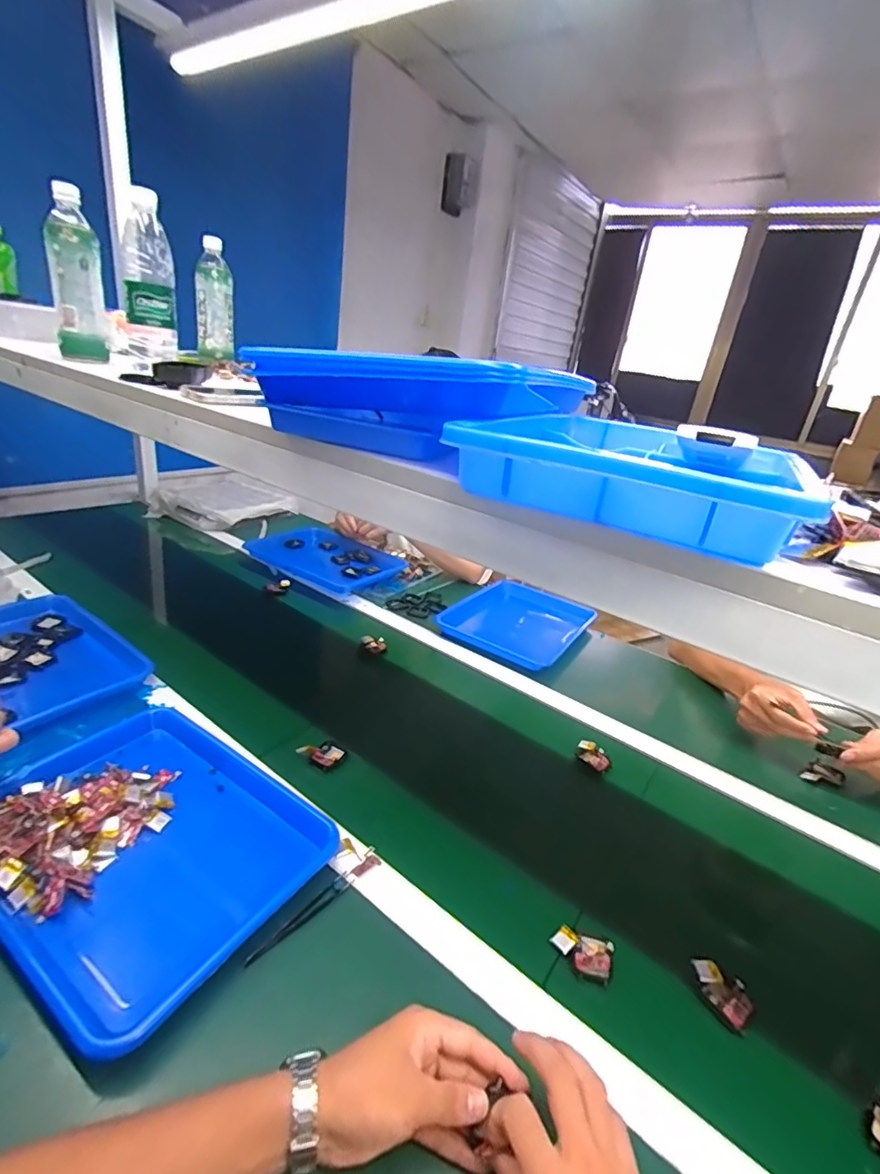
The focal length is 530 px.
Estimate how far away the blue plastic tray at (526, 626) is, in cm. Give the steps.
Opposite edges: (435, 622), (596, 613)
True span across the line of sight: about 34.5 cm
Span in the image = sqrt((596 - 435)^2 + (622 - 613)^2) = 161 px
Distance from the camera = focal length * true span / span in the image = 530 * 34.5 / 161 = 113.6 cm
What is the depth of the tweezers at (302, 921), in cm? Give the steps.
Opposite edges: (243, 964), (348, 880)
True span across the line of sight: about 12.9 cm
Span in the image = sqrt((348 - 243)^2 + (964 - 880)^2) = 134 px
Distance from the camera = focal length * true span / span in the image = 530 * 12.9 / 134 = 51.0 cm
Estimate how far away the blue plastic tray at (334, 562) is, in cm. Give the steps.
Opposite edges: (243, 547), (404, 567)
True span across the line of sight: about 40.0 cm
Span in the image = sqrt((404 - 243)^2 + (567 - 547)^2) = 162 px
Distance from the camera = focal length * true span / span in the image = 530 * 40.0 / 162 = 130.9 cm
